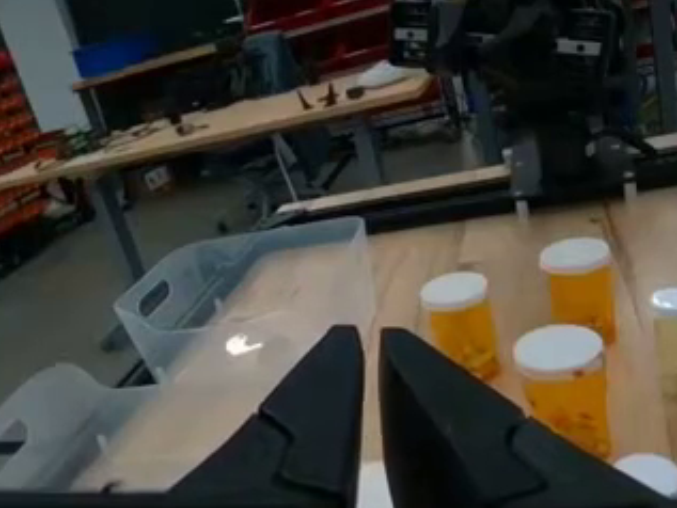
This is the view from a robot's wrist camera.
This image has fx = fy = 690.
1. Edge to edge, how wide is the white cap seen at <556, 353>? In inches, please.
1.8
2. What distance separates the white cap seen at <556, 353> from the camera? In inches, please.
14.1
